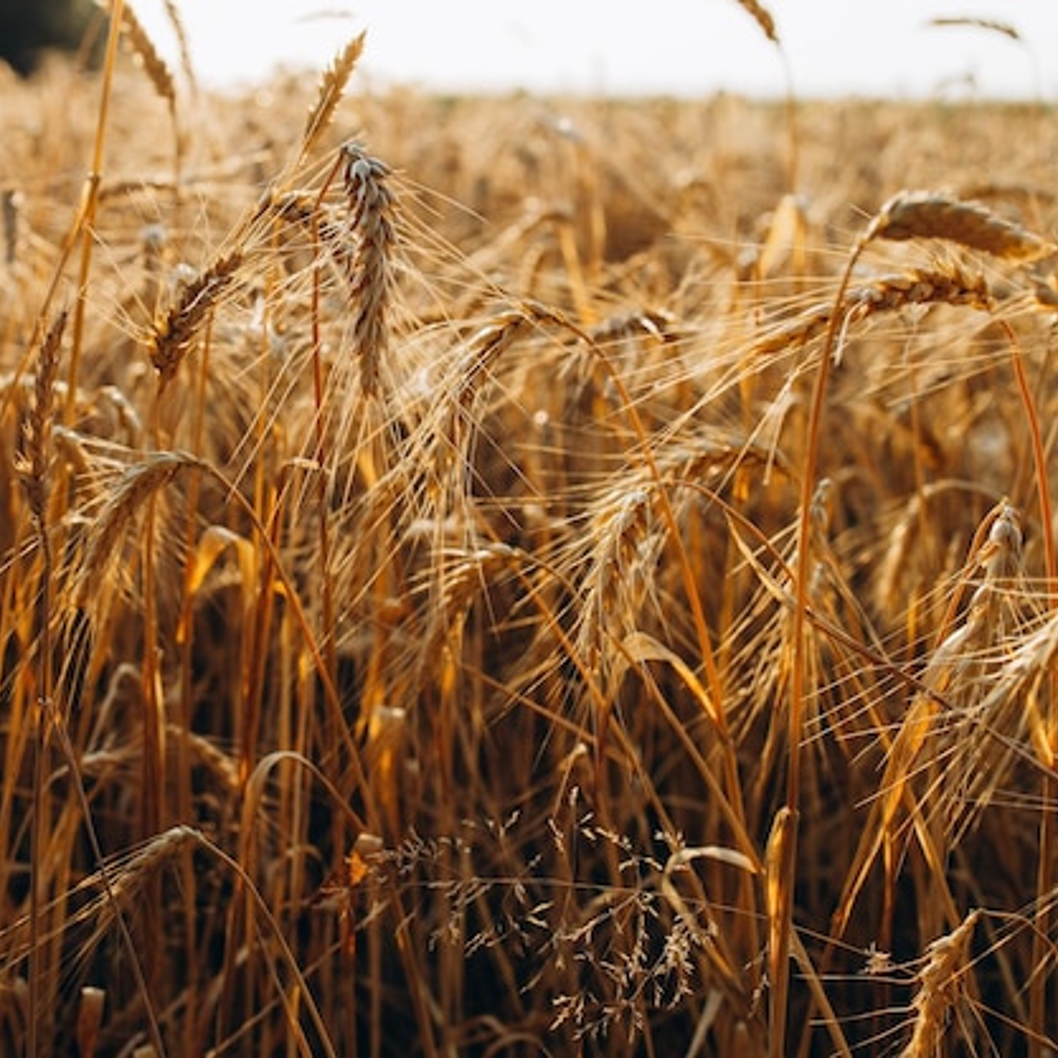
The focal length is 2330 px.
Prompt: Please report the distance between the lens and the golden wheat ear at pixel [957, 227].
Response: I'd estimate 83.6 centimeters.

